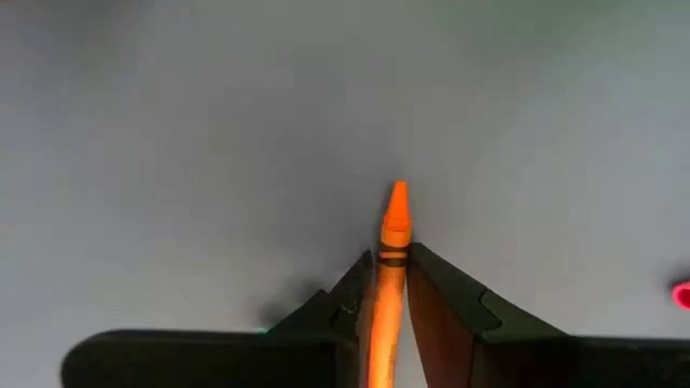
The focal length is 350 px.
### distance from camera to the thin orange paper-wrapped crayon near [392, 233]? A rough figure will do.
0.10 m.

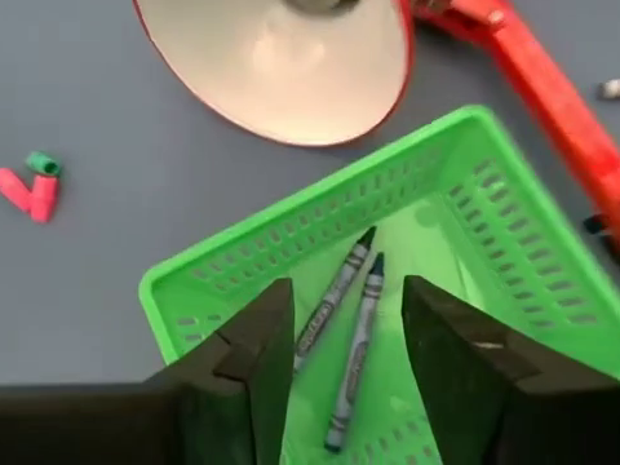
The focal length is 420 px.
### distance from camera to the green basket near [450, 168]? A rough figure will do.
0.19 m.

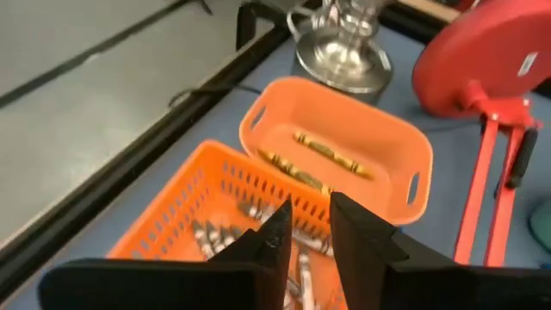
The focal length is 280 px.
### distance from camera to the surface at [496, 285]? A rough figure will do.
0.03 m.

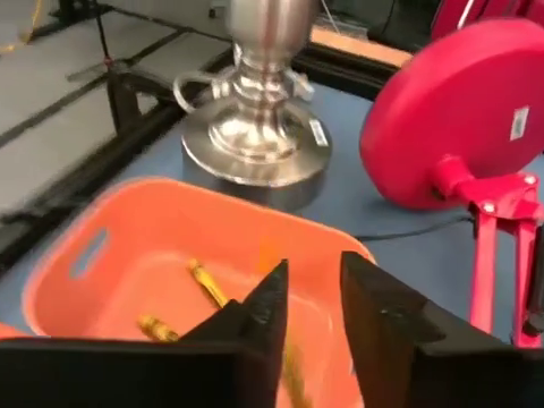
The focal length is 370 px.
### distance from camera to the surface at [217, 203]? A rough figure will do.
0.22 m.

